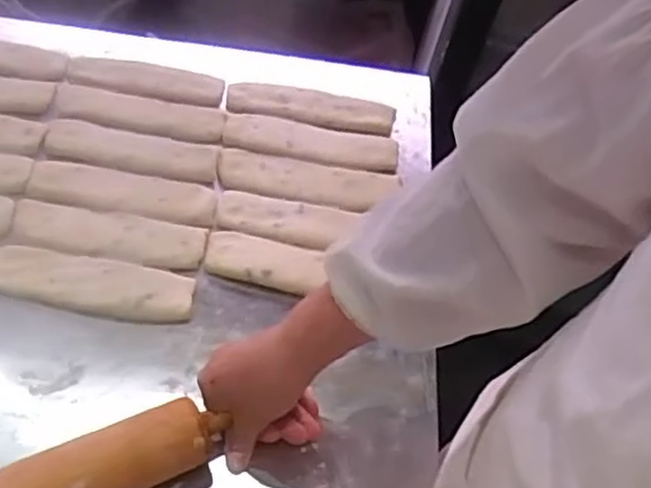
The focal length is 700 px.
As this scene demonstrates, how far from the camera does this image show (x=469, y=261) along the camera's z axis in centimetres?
39.7

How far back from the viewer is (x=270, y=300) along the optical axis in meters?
0.634

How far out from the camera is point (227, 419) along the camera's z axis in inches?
20.39

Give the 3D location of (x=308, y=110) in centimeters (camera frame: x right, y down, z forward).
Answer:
(-2.1, -14.7, 77.7)

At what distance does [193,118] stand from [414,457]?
414 mm

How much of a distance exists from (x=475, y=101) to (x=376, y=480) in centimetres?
32.1

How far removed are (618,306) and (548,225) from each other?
11.5 centimetres

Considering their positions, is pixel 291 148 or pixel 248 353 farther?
pixel 291 148

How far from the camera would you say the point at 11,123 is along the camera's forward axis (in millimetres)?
711

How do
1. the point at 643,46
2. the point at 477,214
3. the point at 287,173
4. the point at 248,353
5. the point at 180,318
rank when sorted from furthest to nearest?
the point at 287,173, the point at 180,318, the point at 248,353, the point at 477,214, the point at 643,46

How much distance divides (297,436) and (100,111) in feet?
1.355

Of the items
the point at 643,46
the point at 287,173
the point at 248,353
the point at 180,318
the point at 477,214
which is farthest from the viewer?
the point at 287,173

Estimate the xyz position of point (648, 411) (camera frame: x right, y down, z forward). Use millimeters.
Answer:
(101, 54, 237)

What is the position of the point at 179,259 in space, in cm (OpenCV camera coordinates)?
(-13.8, 1.4, 64.4)

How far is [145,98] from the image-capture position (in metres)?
0.759

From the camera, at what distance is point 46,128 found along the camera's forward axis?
2.326ft

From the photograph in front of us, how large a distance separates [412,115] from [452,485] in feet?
1.510

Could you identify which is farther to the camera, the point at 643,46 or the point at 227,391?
the point at 227,391

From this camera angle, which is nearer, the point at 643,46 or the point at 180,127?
the point at 643,46

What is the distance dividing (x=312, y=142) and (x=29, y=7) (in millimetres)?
560

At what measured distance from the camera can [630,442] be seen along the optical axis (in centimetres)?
24.5

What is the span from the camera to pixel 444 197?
1.317 ft

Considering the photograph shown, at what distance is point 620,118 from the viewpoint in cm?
32.8
